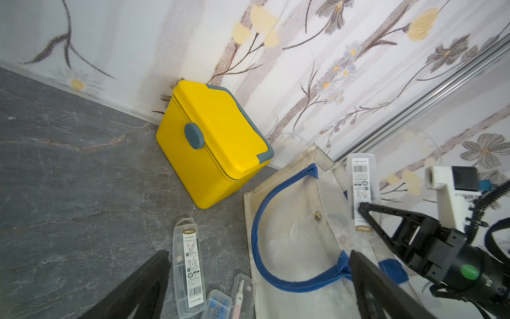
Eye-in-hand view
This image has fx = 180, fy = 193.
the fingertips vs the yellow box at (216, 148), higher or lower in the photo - Lower.
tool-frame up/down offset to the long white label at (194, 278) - 8.1 inches down.
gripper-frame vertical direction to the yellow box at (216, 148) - Down.
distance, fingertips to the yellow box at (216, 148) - 9.3 inches.
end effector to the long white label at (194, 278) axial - 4.4 inches.
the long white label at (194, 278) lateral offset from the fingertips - 4.2 inches to the left.
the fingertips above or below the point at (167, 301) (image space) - Above.
